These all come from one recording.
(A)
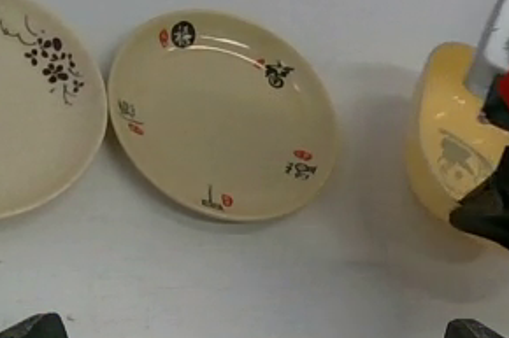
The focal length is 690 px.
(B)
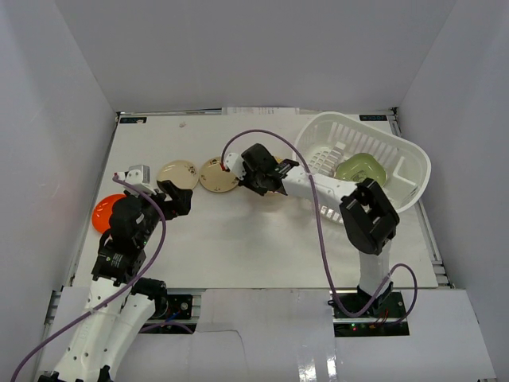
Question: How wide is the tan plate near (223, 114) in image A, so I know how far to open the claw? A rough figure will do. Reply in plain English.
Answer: Best guess: 15 cm.

